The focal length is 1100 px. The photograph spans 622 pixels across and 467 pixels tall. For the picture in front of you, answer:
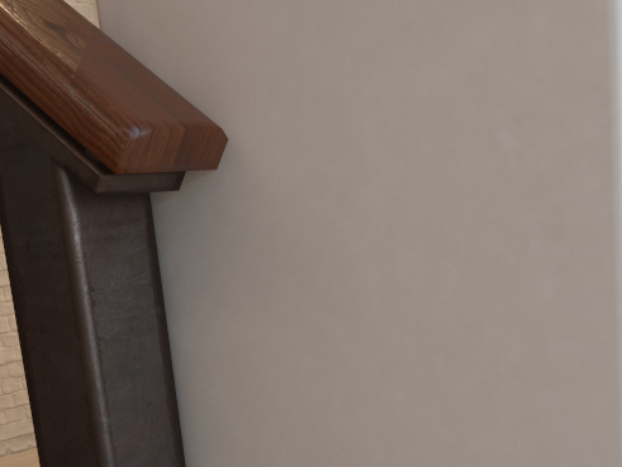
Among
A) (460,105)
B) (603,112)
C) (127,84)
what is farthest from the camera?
(127,84)

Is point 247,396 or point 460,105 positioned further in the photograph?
point 247,396

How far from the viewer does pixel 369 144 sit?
31.8 inches

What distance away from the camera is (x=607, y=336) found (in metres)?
0.70

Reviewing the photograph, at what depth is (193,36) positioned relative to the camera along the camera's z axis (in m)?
0.90

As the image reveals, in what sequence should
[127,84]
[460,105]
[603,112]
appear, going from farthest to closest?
[127,84], [460,105], [603,112]

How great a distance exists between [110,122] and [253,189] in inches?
4.8

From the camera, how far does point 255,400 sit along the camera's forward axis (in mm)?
893

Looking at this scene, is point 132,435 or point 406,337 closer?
point 406,337

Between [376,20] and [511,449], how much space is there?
302mm

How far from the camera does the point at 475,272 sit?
2.49ft

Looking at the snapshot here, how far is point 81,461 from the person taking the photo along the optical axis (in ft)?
2.92

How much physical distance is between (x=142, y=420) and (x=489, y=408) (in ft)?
1.00

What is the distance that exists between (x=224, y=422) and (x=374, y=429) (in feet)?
0.51

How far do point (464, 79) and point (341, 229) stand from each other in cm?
14

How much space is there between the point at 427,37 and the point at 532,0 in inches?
3.0

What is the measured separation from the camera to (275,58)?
0.85 metres

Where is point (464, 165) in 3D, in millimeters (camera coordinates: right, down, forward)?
(101, -43, 760)

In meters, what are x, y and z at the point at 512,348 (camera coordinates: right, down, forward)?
(0.13, 0.08, 0.74)

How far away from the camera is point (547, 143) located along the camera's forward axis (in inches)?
28.4

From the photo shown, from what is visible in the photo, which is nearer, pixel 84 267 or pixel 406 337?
pixel 406 337

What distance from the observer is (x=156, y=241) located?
949 mm

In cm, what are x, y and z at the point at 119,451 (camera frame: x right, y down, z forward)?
(-16, 17, 88)
